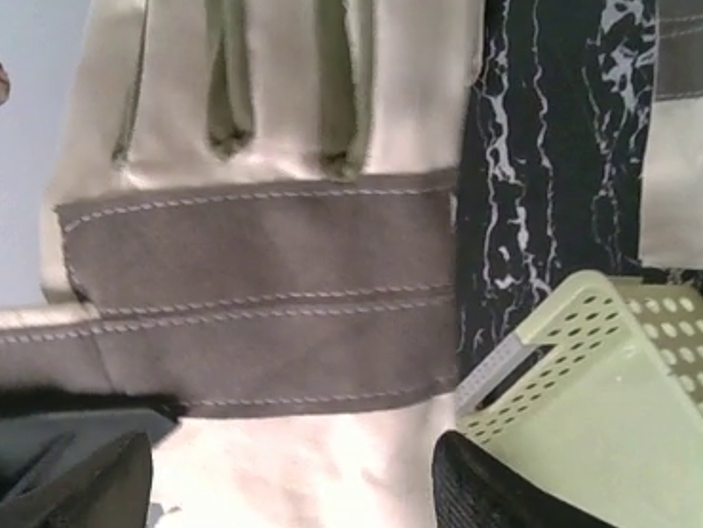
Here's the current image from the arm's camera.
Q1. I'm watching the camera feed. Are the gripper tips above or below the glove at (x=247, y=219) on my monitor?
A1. below

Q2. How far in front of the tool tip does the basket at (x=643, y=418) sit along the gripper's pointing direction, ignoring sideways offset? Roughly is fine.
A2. 169 mm

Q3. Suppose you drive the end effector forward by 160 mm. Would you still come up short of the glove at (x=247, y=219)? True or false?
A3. false

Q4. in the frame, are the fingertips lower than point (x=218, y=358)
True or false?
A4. true

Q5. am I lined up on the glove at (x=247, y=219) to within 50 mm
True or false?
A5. true

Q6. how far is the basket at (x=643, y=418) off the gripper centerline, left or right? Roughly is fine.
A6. 199 mm to the right

